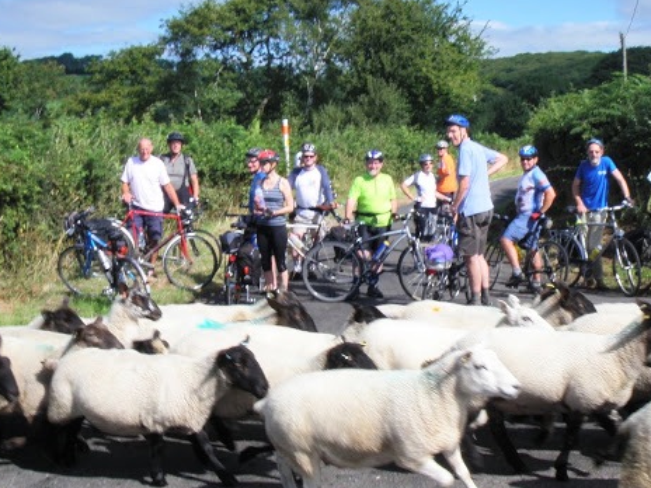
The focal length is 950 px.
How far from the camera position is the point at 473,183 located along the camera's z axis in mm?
11165

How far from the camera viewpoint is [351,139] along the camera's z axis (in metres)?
38.3

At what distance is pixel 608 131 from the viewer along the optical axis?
19413mm

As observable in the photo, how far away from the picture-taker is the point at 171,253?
14254 mm

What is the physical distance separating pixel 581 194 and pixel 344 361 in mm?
8342

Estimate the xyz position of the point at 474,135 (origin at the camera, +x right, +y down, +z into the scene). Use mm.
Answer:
(9410, -6848, 59396)

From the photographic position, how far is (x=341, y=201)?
28.8 metres

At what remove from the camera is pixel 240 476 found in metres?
6.85

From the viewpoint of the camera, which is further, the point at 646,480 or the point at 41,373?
the point at 41,373

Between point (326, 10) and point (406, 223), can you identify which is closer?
point (406, 223)

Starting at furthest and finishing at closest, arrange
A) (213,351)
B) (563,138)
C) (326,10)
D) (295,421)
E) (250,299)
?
(326,10) → (563,138) → (250,299) → (213,351) → (295,421)

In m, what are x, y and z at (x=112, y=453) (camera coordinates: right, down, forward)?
(-1.68, 1.65, 7.51)

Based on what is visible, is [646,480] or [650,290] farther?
[650,290]

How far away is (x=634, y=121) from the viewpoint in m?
18.3

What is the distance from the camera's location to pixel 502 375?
573 centimetres

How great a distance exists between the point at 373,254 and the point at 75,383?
712 centimetres

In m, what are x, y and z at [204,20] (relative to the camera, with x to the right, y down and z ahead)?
(-7.73, -14.26, 60.22)

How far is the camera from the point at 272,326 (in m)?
8.07

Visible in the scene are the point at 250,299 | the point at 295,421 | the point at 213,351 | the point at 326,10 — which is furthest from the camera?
the point at 326,10

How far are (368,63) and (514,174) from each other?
823 inches

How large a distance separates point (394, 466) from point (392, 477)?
211 mm

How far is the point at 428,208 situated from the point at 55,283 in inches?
222

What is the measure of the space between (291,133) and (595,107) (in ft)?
59.5
